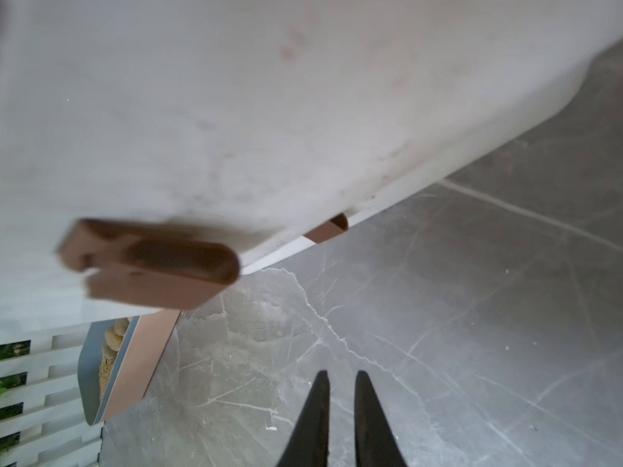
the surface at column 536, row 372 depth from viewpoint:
113 millimetres
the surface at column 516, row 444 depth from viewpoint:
115 millimetres
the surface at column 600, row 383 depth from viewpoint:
100 millimetres
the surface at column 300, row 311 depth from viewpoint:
200 millimetres
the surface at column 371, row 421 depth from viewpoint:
68 millimetres
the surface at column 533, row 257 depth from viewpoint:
118 millimetres
